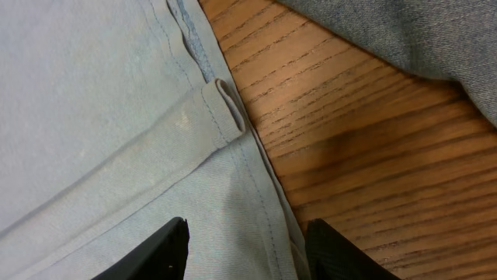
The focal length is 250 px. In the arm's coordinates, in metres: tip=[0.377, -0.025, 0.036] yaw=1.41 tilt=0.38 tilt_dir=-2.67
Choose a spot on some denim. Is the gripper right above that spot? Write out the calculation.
Denim: at (432, 36)
Where the gripper would land: (264, 195)
Offset right in the image ~ 0.066 m
Offset up in the image ~ 0.073 m
Image right, in the arm's axes = (cos(yaw), sin(yaw)) = (cos(1.41), sin(1.41)) = (0.160, 0.987)
Image up, in the arm's axes = (-sin(yaw), cos(yaw)) = (-0.987, 0.160)
Move = offset right * image right + offset up * image up = 0.066 * (0.160, 0.987) + 0.073 * (-0.987, 0.160) = (-0.061, 0.077) m
Goal = tip + move = (0.377, -0.025) + (-0.061, 0.077) = (0.316, 0.052) m
Distance to move = sqrt((-0.061)**2 + 0.077**2) = 0.098 m
Lined up (within 0.02 m)? 0.098 >= 0.02, so no
